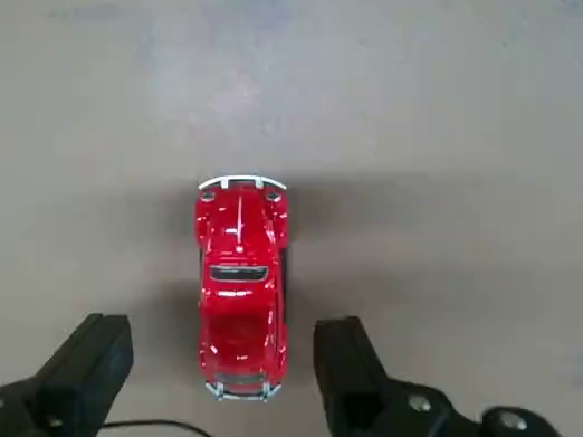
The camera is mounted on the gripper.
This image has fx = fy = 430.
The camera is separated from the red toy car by 19.9 cm.
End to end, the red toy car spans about 11.2 cm.
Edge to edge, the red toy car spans 4.0 cm.
